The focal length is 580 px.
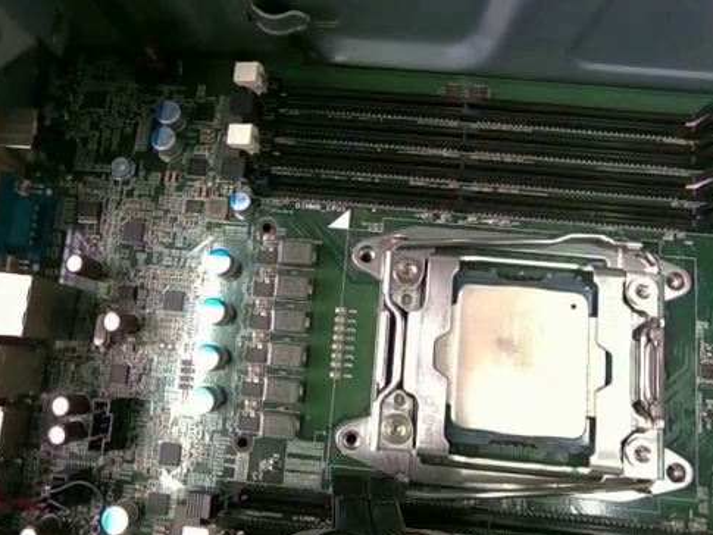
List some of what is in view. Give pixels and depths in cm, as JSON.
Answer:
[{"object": "cpu cover", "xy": [427, 327], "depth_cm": 17.3}]

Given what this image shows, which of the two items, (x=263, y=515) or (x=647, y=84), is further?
(x=647, y=84)

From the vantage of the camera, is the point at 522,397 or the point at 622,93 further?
the point at 622,93

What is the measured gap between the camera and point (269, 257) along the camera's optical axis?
0.18 m

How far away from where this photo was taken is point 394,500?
0.14 metres

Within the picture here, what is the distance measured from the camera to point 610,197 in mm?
184

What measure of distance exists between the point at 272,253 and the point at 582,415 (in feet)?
0.34

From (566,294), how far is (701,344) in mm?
46

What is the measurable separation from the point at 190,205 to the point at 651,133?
0.15 m

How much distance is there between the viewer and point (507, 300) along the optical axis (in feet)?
0.57

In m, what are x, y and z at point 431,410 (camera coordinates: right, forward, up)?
(0.021, 0.169, -0.041)

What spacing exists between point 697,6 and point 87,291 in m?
0.19

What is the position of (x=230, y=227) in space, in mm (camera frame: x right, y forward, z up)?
(-40, 183, 13)

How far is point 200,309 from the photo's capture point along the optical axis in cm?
17.2

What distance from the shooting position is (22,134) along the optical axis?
161 millimetres

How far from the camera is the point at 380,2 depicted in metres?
0.17

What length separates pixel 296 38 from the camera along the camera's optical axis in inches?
7.18
